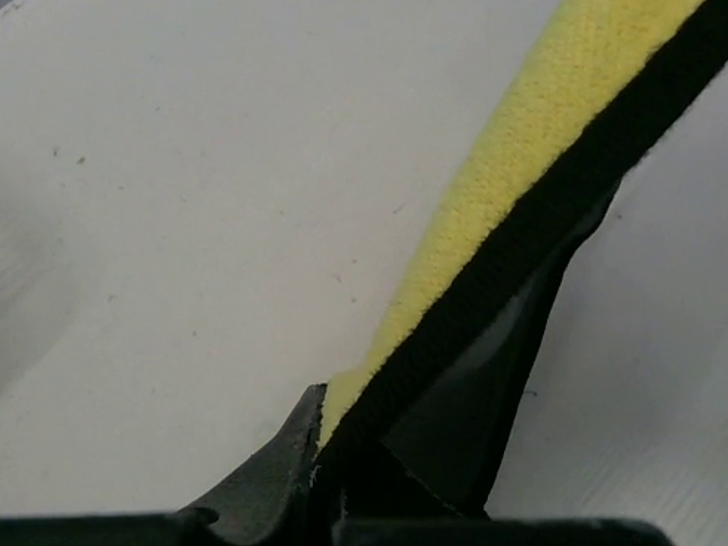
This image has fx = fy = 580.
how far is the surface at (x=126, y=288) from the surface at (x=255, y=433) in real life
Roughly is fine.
0.14 m
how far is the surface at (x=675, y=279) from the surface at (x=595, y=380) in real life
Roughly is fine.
0.08 m
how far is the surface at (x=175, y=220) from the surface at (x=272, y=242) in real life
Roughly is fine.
0.08 m
